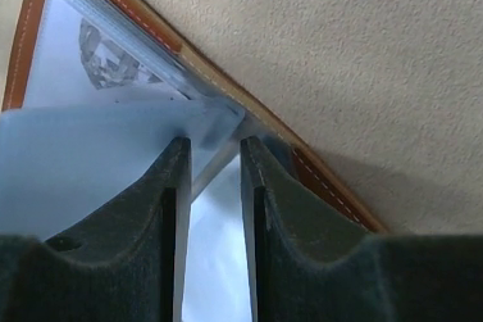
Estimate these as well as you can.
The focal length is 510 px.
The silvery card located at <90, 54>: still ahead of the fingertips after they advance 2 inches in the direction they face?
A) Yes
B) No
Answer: B
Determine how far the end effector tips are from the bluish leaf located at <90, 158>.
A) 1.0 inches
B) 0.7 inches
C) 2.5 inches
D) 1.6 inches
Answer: D
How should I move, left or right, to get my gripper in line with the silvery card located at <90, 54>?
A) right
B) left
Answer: B
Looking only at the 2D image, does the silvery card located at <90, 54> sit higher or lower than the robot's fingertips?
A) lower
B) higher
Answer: B
